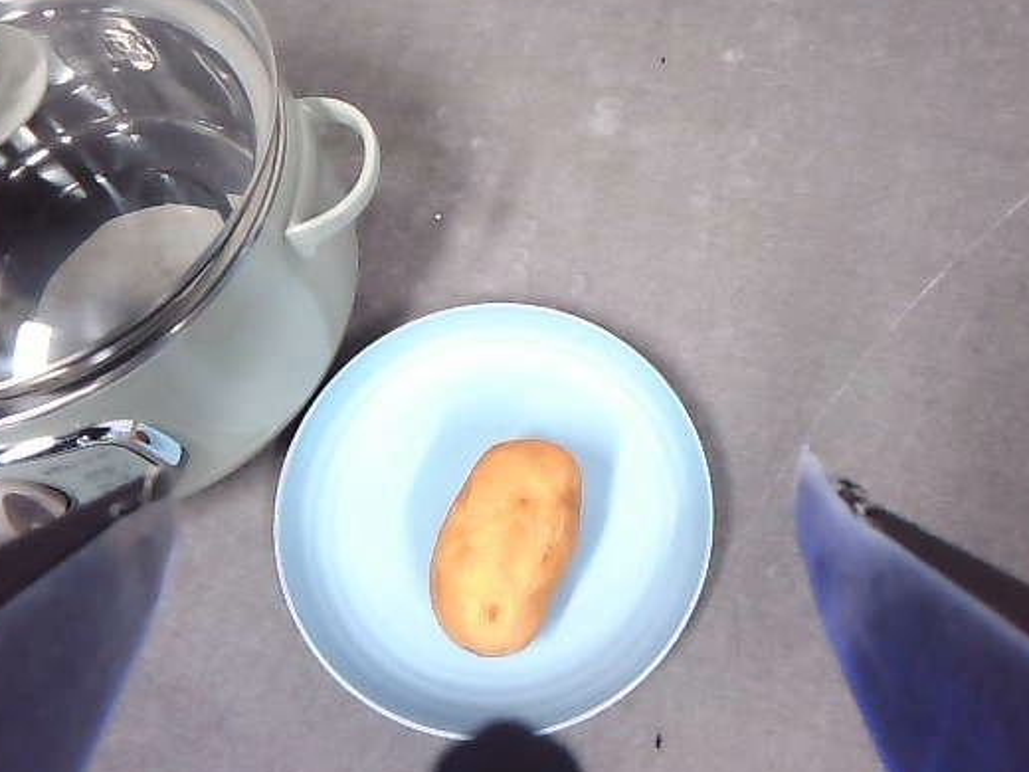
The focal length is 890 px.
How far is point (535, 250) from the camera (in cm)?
49.3
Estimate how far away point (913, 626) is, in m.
0.087
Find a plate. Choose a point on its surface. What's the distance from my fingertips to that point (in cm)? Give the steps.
Where the fingertips would meet: at (491, 494), depth ~ 13.4 cm
Plate: at (636, 424), depth ~ 43.5 cm
Forward = object depth - fingertip depth = 43.5 - 13.4 = 30.1 cm
Right of the fingertips ~ 7.0 cm
Down from the fingertips ~ 2.4 cm
Total distance = sqrt(forward**2 + right**2 + down**2) = sqrt(30.1**2 + 7.0**2 + 2.4**2) = 31.0 cm
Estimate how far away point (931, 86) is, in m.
0.508
